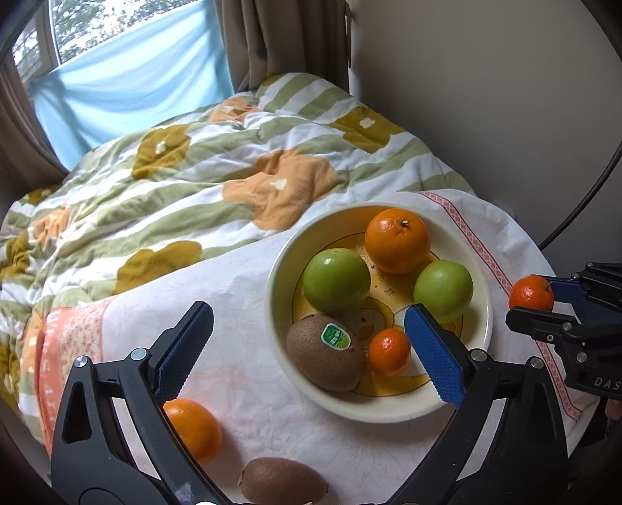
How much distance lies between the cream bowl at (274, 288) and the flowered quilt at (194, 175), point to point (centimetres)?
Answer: 54.3 cm
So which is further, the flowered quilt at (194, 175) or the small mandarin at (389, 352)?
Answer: the flowered quilt
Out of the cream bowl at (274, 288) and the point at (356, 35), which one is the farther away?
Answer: the point at (356, 35)
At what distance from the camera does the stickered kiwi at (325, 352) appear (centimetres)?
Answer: 14.1 cm
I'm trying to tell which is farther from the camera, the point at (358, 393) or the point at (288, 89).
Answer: the point at (288, 89)
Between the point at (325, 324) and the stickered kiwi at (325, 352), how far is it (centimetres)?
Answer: 2.0 cm
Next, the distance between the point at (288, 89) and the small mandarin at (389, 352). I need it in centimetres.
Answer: 93.9 cm
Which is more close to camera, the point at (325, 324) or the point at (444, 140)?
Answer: the point at (325, 324)
